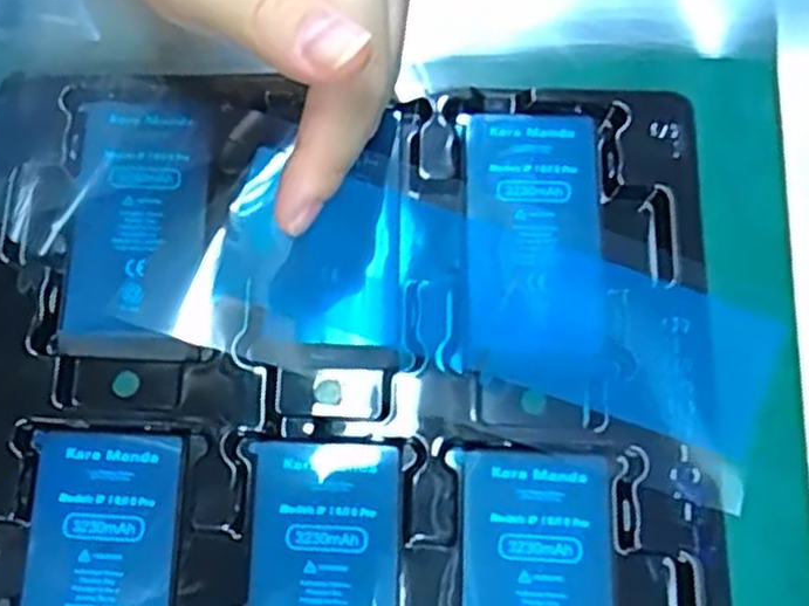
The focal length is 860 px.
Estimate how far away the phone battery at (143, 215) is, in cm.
27.6
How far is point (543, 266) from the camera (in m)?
0.268
